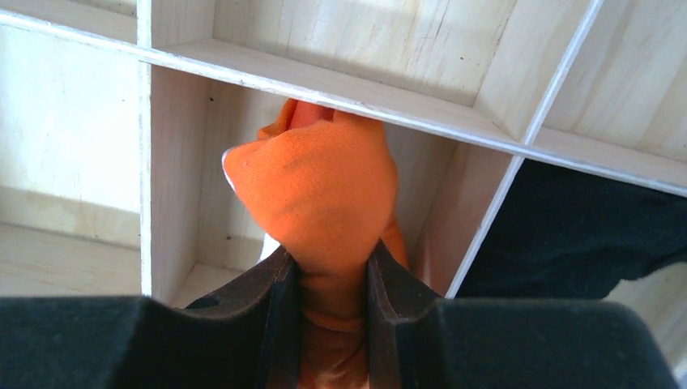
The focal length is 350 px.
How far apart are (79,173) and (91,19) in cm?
8.0

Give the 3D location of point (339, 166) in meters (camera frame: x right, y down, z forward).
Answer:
(-0.003, -0.008, 0.102)

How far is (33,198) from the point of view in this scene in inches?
6.48

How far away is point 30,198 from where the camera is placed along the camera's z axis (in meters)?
0.164

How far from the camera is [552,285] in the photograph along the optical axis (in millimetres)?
125

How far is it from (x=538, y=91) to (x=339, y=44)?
0.072 meters

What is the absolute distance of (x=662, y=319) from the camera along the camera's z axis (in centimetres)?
15.6

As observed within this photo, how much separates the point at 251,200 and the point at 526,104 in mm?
87

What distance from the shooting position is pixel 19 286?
144mm

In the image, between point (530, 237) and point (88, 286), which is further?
point (88, 286)

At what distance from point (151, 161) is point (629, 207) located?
146mm

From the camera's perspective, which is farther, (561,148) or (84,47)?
(84,47)

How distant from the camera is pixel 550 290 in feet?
0.417

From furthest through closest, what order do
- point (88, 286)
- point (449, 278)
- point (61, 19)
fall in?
point (88, 286), point (449, 278), point (61, 19)

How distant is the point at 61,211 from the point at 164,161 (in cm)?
9.5

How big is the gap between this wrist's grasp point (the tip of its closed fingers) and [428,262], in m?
0.042

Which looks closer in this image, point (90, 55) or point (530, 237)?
point (530, 237)

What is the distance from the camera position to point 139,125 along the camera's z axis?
4.00 inches

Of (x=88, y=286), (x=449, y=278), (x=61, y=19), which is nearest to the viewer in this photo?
(x=61, y=19)

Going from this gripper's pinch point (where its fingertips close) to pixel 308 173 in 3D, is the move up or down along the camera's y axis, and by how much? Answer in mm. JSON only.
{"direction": "up", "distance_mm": 24}

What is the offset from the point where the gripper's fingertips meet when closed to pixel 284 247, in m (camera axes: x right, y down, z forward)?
(-0.014, -0.002, -0.042)

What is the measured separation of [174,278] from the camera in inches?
6.00

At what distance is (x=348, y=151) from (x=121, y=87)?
0.105m

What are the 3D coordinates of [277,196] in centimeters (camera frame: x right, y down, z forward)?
(-2.1, 0.1, 10.1)

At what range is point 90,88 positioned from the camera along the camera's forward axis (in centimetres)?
14.2

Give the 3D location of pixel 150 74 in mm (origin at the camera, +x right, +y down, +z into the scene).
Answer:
(-54, -32, 95)

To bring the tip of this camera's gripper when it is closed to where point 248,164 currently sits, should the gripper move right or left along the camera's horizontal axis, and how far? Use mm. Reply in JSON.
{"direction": "left", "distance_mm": 24}
